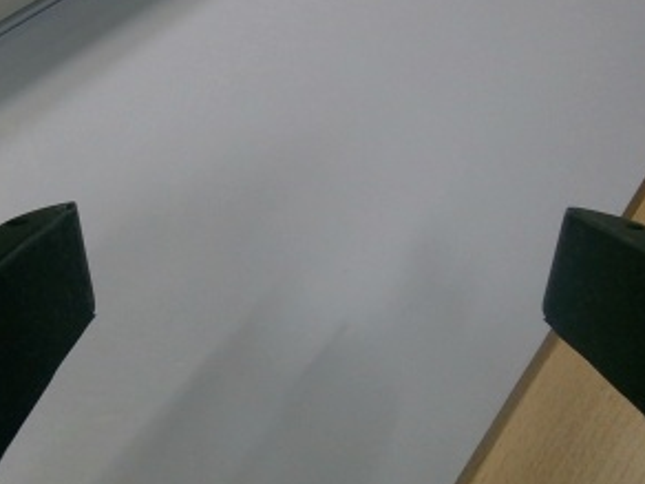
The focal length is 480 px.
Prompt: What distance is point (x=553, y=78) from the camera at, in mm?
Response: around 195 millimeters

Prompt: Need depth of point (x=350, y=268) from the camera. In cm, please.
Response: around 15.0 centimeters

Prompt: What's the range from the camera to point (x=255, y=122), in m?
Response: around 0.181 meters

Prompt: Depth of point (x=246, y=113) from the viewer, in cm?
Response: around 18.3 centimeters

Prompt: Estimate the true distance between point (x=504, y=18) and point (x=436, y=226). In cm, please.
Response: around 11.5 centimeters

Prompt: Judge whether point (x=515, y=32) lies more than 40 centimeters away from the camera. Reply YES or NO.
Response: NO

